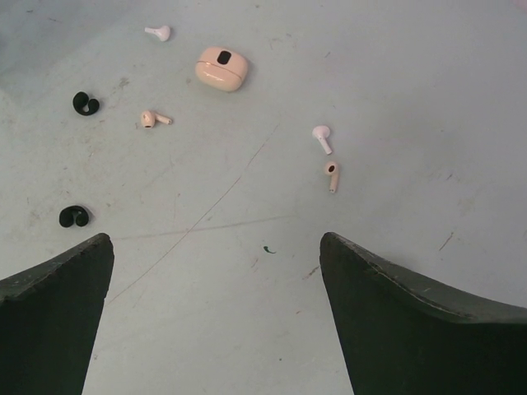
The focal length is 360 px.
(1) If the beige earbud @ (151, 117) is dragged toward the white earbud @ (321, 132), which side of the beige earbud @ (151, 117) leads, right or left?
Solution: right
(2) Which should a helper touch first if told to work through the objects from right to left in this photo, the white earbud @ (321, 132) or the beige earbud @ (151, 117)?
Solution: the white earbud
